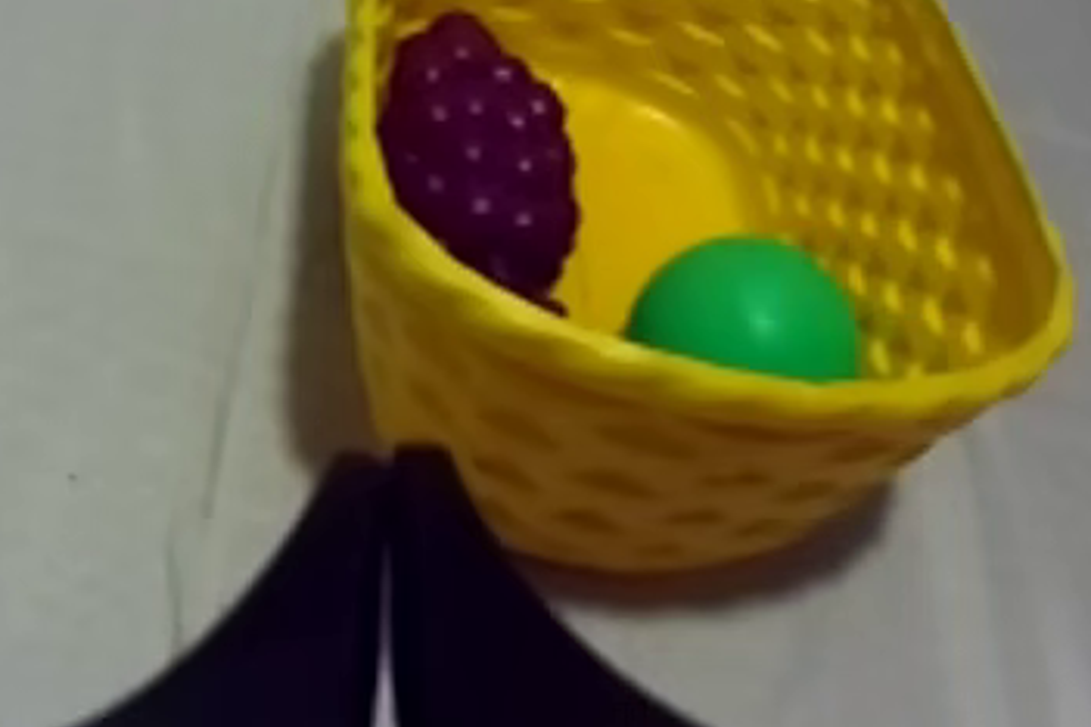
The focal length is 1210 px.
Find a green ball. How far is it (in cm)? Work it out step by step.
Location: (747, 309)
Opposite edges: (648, 285), (860, 321)
Size in pixels = √((860 - 648)² + (321 - 285)²) = 215 px
Physical size ≈ 5.9 cm
Depth = focal length · physical size / size in pixels = 1210 · 5.9 / 215 = 33.2 cm
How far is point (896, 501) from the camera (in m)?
0.335
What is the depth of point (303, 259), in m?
0.348
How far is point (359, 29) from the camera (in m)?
0.261
